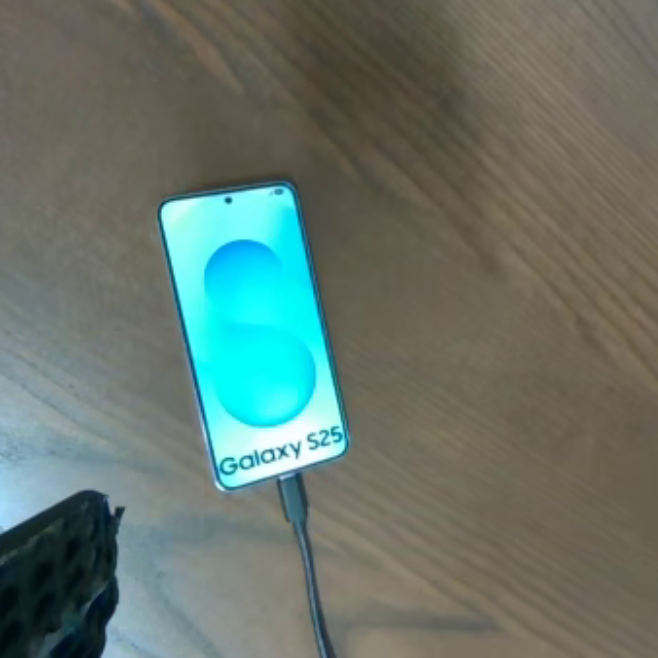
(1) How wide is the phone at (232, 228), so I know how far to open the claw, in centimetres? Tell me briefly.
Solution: In reality, the phone at (232, 228) is 6.9 centimetres wide.
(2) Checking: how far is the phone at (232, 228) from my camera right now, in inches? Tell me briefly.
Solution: The depth of the phone at (232, 228) is 12.2 inches.
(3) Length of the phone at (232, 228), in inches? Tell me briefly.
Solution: A ruler laid along the phone at (232, 228) would read about 5.7 inches.
